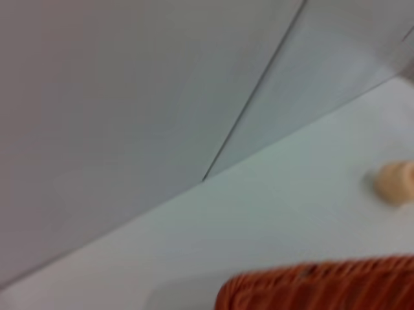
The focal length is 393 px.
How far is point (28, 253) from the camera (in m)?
0.30
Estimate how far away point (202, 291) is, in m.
0.36
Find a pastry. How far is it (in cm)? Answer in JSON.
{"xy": [395, 183], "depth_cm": 51.7}
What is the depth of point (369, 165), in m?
0.57
